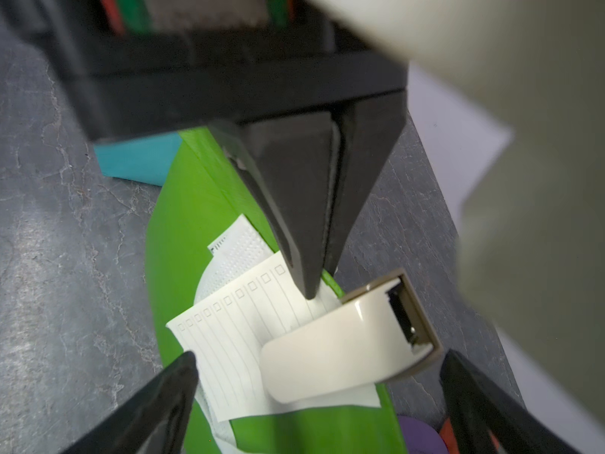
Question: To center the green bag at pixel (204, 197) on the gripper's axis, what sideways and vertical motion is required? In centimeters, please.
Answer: 6.0 cm to the left; 3.9 cm up

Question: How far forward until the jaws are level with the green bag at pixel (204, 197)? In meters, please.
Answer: About 0.060 m

